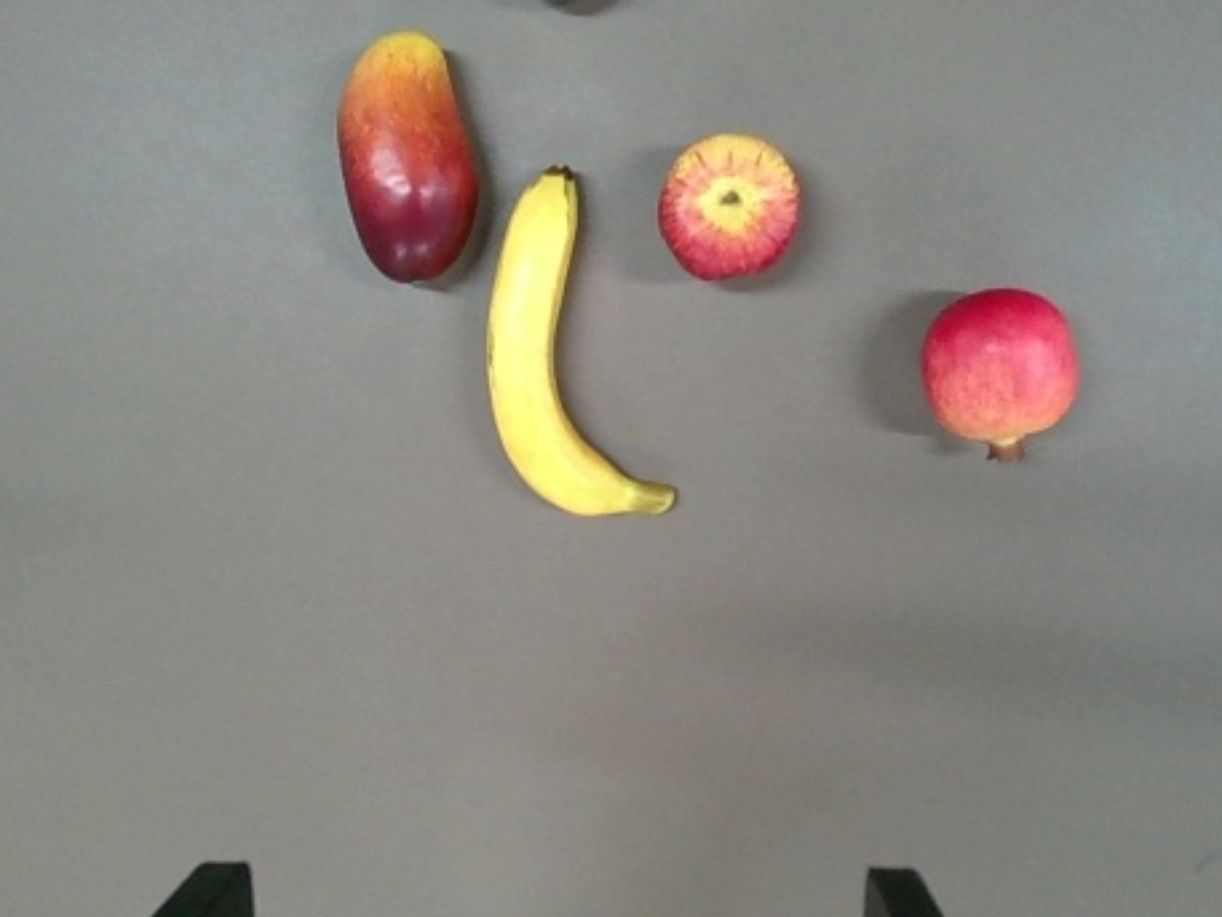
Question: From the camera's view, can you rule out the banana being to the right of the red pomegranate?
Answer: yes

Question: Which direction word would mislead someone about where the banana is relative to the red pomegranate, left or right?
Answer: right

